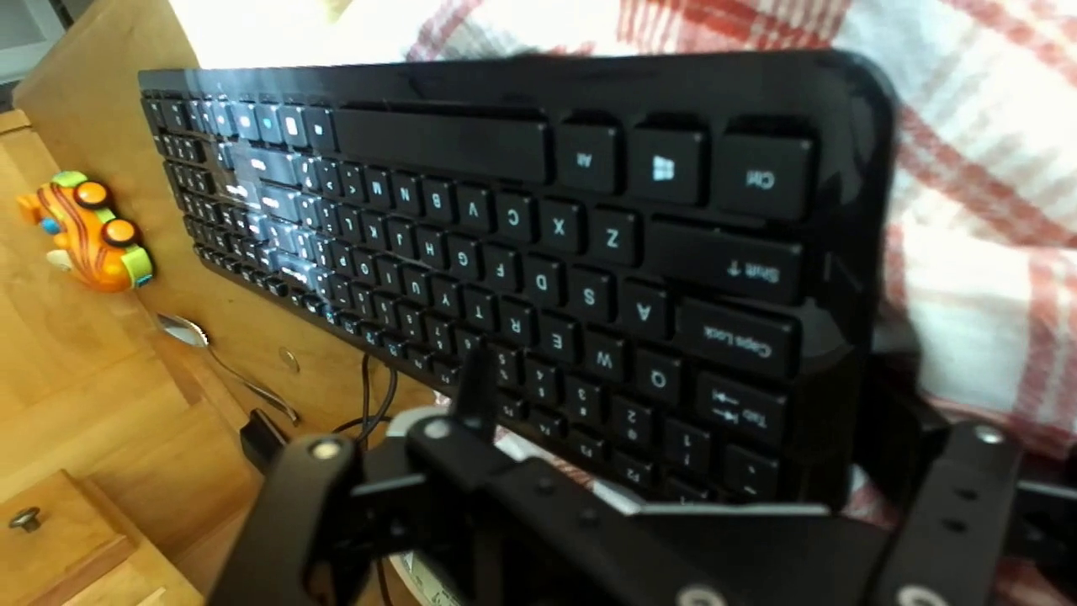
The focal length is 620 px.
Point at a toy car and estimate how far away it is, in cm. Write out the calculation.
Pixel: (98, 253)
Edges: (48, 259), (119, 218)
Size in the image = √((119 - 48)² + (259 - 218)²) = 82 px
True size ≈ 7.8 cm
Distance = focal length × true size / size in the image = 620 × 7.8 / 82 = 59.0 cm
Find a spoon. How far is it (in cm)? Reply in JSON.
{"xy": [185, 331], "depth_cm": 63.6}
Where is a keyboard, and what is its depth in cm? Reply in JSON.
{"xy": [603, 215], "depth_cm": 15.8}
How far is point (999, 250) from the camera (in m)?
0.115
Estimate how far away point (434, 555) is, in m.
0.114
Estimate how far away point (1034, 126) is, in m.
0.108
